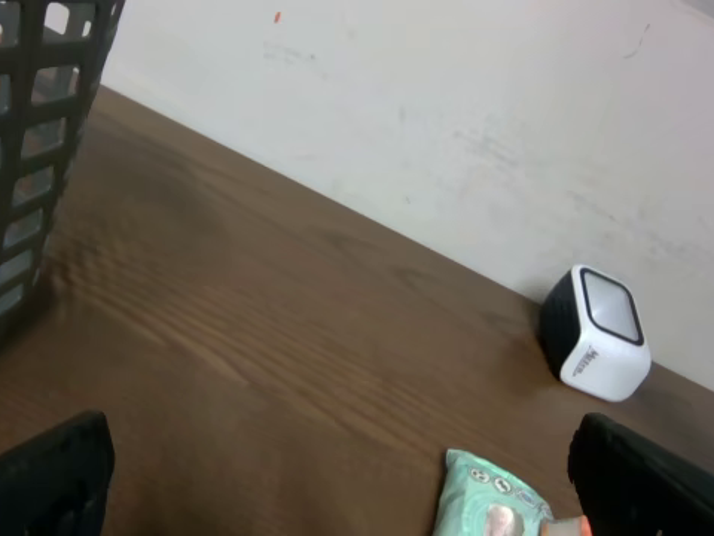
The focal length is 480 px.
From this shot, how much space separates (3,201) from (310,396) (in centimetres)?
21.8

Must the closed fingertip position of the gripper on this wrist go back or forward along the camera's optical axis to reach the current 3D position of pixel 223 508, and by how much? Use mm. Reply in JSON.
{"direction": "forward", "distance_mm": 148}

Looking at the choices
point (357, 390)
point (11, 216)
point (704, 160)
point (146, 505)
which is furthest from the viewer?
point (704, 160)

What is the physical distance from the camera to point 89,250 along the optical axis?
0.346m

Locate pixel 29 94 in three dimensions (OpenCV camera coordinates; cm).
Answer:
(-11.0, -5.8, 15.6)

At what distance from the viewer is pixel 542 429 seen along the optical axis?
0.423 meters

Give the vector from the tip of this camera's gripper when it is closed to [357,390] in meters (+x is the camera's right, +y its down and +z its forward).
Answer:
(0.005, 0.057, 0.263)

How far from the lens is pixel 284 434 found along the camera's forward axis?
0.976 ft

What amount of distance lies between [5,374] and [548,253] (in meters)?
0.563

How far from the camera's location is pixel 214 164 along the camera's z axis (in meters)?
0.546

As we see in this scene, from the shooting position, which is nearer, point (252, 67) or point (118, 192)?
point (118, 192)

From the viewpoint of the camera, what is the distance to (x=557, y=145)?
55.0 centimetres

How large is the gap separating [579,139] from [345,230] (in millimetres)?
279

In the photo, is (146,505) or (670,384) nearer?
(146,505)

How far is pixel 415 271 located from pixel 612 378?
0.226m

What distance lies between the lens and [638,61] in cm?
50.3

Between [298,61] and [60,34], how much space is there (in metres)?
0.418

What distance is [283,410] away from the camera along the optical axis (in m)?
0.311

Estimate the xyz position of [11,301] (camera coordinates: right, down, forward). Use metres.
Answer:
(-0.168, 0.016, 0.226)

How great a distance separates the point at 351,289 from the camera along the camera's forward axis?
46.3 cm

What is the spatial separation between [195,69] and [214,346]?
0.387m

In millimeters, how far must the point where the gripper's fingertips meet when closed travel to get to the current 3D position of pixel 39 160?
167

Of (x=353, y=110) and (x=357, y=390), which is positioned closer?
(x=357, y=390)

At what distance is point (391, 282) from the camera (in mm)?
512

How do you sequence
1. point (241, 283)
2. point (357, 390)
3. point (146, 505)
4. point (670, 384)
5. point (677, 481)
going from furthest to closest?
point (670, 384) > point (241, 283) > point (357, 390) > point (146, 505) > point (677, 481)

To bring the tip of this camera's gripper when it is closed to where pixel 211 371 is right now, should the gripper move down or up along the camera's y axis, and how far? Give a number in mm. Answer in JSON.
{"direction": "down", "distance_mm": 33}

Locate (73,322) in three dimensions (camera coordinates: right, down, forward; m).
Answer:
(-0.175, 0.034, 0.290)
